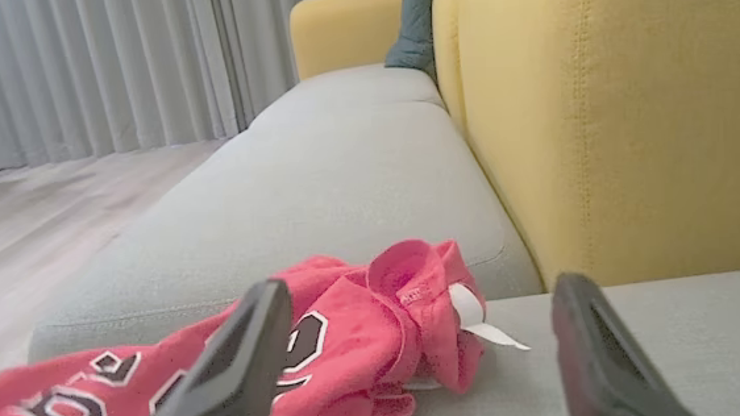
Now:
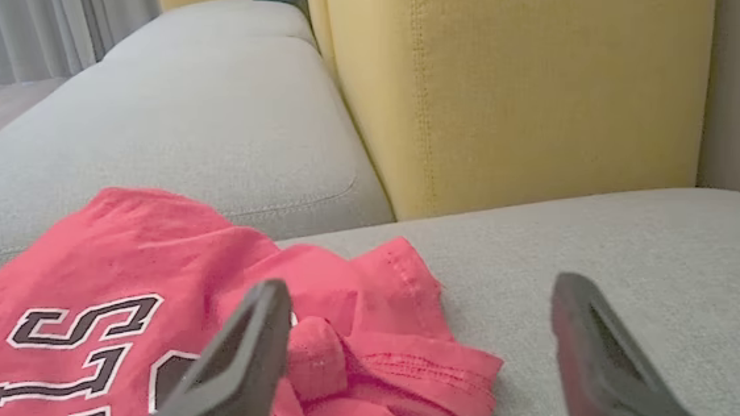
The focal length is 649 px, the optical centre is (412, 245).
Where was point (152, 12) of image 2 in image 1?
[289, 79]
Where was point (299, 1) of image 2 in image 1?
[428, 67]
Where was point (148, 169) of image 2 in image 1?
[306, 232]
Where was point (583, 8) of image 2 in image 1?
out of view
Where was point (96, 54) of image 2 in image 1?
[239, 119]
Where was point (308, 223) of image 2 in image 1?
hidden
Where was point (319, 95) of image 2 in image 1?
[459, 159]
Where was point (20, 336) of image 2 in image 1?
hidden
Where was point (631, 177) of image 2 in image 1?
out of view
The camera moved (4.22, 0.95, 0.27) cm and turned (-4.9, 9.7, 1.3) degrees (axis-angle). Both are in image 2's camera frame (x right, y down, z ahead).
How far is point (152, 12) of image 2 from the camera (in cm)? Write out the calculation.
Match in image 1: (289, 79)
Lens distortion: small
With the camera's turn undone = (289, 79) rotated by (4.9, -9.7, -1.3) degrees = (160, 13)
Disparity in x = 160 − 152 = 8 px, too small to triangulate
Estimated depth ≈ 353.0 cm
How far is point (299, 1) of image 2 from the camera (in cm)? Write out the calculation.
Match in image 1: (428, 67)
Lens distortion: small
With the camera's turn undone = (428, 67) rotated by (4.9, -9.7, -1.3) degrees = (311, 4)
Disparity in x = 311 − 299 = 12 px
Pixels from centre = 311 − 412 = -101 px
Depth = (focal length × move right − pixels from centre × move ahead) / disparity = (649 × 4.22 − (-101) × 0.27) / 12 = (2738.78 − (-27.27)) / 12 = 2766.05 / 12 = 230.5 cm
